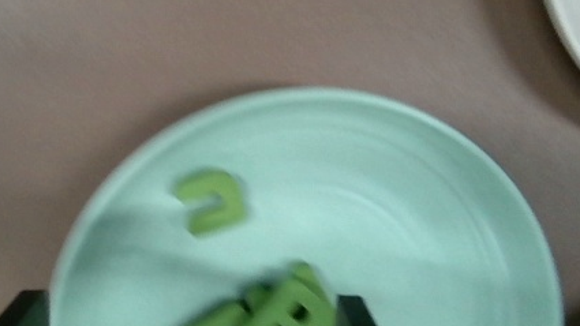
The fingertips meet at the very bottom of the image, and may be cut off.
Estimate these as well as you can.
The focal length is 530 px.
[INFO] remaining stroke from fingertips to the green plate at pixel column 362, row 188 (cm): 5
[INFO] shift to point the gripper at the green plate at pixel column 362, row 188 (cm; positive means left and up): (-7, 3)
